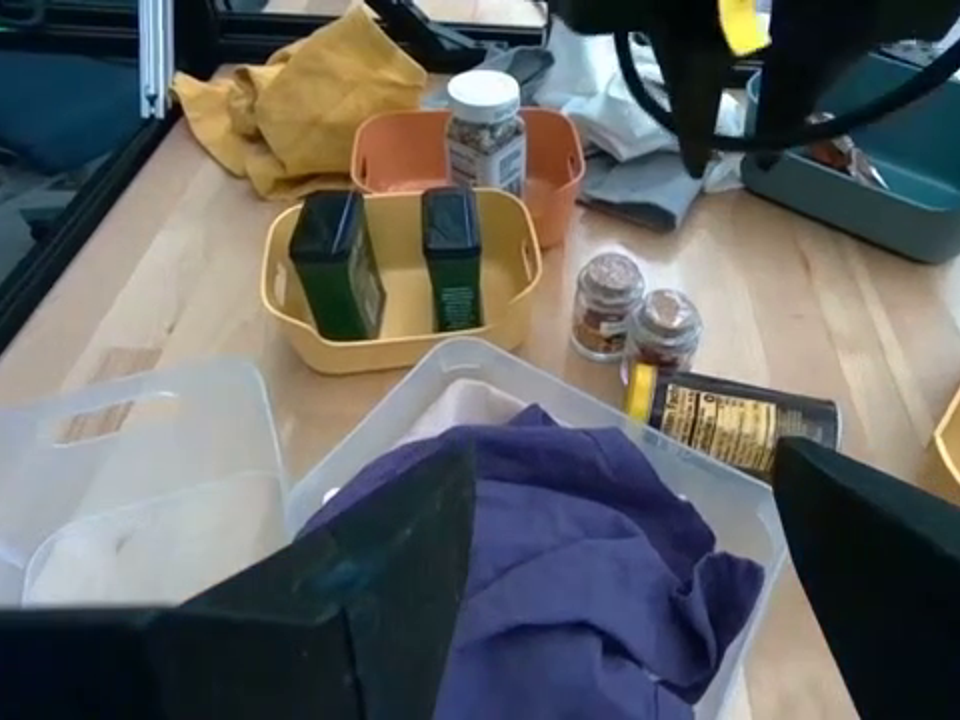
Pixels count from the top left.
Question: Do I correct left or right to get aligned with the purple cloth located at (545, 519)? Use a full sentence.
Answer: From the hand's current position, the purple cloth located at (545, 519) is to the left.

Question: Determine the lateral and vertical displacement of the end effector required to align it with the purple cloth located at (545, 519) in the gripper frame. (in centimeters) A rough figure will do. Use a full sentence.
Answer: In the gripper's frame, pointing the fingers straight at the purple cloth located at (545, 519) calls for a shift of 2 cm left and 10 cm down.

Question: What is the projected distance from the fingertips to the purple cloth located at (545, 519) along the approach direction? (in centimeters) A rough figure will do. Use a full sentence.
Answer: Along the tool axis, the purple cloth located at (545, 519) sits beyond the tool tip by 13 cm.

